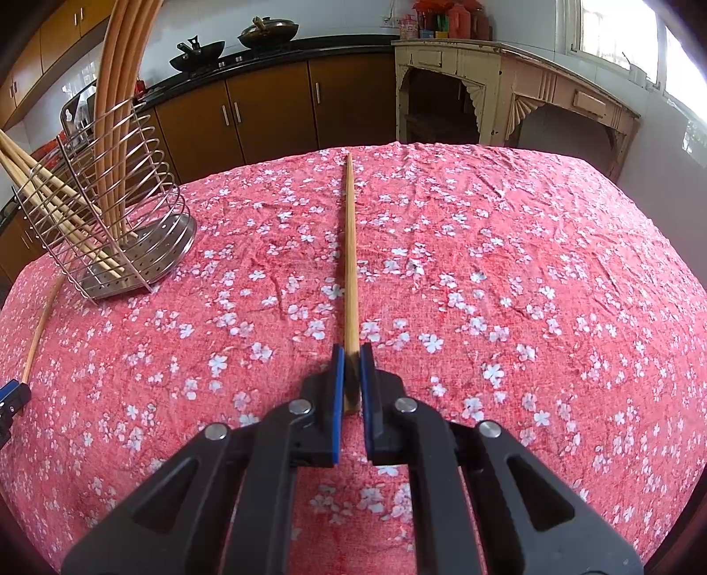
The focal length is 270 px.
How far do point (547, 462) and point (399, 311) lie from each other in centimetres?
11.7

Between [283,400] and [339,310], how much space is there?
0.058m

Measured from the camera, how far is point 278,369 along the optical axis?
12.9 cm

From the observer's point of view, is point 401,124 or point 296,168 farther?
point 401,124

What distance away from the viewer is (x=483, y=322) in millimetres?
140

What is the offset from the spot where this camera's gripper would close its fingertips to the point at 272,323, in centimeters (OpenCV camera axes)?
(-4.5, -1.7, 1.7)

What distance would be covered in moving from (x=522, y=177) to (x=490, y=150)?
0.260ft

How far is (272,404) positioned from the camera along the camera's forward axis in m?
0.117

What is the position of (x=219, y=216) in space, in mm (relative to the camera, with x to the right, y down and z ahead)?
(-120, -66, 220)

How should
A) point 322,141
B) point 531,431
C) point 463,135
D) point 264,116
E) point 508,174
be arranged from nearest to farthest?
point 531,431
point 508,174
point 463,135
point 264,116
point 322,141

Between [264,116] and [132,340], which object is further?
[264,116]

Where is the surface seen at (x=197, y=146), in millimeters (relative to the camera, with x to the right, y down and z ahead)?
(-759, -698, 1039)

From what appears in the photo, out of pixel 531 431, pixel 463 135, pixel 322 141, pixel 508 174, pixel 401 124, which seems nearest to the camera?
pixel 531 431

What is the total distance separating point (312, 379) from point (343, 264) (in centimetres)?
9.0

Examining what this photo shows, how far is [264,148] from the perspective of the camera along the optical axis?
45.80 inches

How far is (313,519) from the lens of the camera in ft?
0.268

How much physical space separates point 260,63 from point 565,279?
1.307 meters

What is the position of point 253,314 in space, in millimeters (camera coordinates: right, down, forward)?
(-58, 15, 151)

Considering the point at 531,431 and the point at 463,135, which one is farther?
the point at 463,135

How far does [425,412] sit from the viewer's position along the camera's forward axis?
0.246 feet

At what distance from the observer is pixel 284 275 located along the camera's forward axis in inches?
6.70

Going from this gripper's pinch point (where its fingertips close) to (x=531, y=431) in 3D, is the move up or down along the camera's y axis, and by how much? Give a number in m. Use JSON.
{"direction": "down", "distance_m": 0.032}

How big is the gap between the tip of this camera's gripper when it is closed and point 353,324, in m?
0.021

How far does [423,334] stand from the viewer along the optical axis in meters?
0.138

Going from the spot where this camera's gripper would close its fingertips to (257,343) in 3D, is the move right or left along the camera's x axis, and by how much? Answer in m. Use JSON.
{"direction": "left", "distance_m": 0.052}

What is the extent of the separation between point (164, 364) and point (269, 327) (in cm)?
7.2

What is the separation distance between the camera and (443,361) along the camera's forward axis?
127mm
